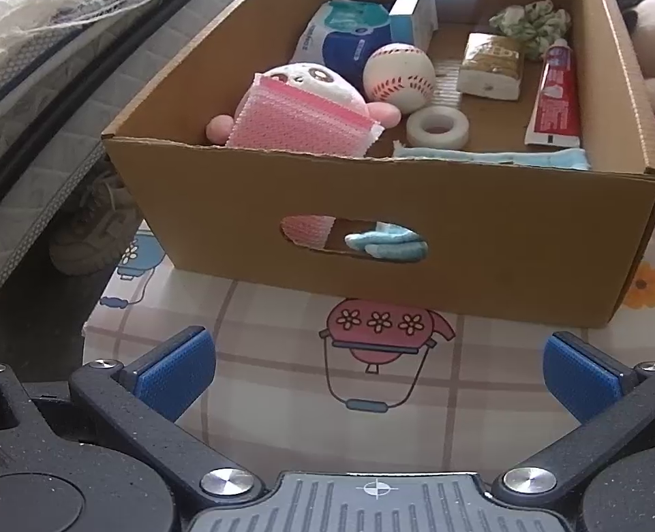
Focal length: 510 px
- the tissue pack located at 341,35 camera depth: 41.6 cm
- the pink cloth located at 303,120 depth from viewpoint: 29.0 cm
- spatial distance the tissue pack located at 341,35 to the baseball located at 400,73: 9.4 cm
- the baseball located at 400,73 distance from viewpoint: 35.7 cm
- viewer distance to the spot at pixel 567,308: 24.5 cm
